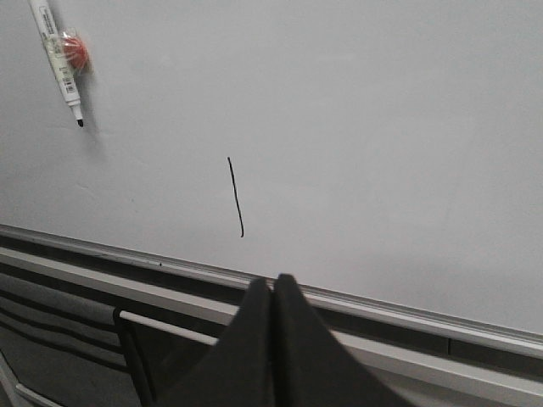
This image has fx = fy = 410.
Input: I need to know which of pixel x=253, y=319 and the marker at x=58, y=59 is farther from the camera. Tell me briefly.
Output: The farther one is the marker at x=58, y=59.
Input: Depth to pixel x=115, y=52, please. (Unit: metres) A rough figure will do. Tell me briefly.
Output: Around 0.38 m.
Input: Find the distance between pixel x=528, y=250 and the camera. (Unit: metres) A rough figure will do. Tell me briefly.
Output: Depth: 0.29 m.
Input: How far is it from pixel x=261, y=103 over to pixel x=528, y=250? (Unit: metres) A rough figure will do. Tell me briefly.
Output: 0.22 m or so.
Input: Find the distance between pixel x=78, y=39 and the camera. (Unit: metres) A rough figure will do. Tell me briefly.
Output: 0.39 m from the camera.
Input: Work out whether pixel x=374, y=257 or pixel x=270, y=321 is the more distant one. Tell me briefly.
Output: That's pixel x=374, y=257.
